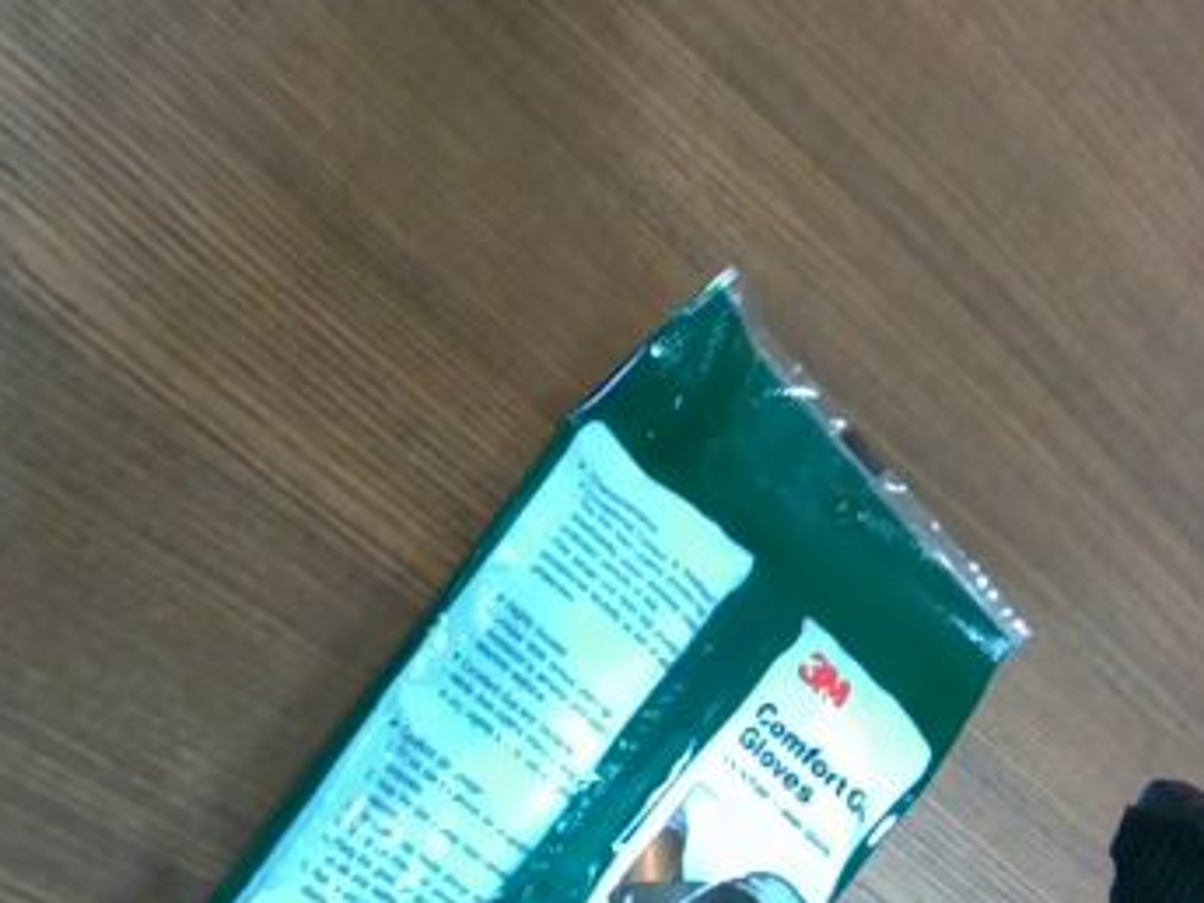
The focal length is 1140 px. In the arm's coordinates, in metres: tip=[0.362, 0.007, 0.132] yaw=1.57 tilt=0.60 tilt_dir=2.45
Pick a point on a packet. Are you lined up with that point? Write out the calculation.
Packet: at (572, 834)
Spot straight below the gripper: (227, 616)
Error right in the picture ~ 0.072 m
Error up in the picture ~ -0.050 m
Picture right, in the arm's axes = (cos(yaw), sin(yaw)) = (cos(1.57), sin(1.57)) = (0.001, 1.000)
Picture up, in the arm's axes = (-sin(yaw), cos(yaw)) = (-1.000, 0.001)
Move = error right * picture right + error up * picture up = 0.072 * (0.001, 1.000) + (-0.050) * (-1.000, 0.001) = (0.050, 0.072) m
Target = tip + move = (0.362, 0.007) + (0.050, 0.072) = (0.412, 0.079) m
Length of the move = sqrt(0.050**2 + 0.072**2) = 0.088 m
Lined up (within 0.02 m)? 0.088 >= 0.02, so no
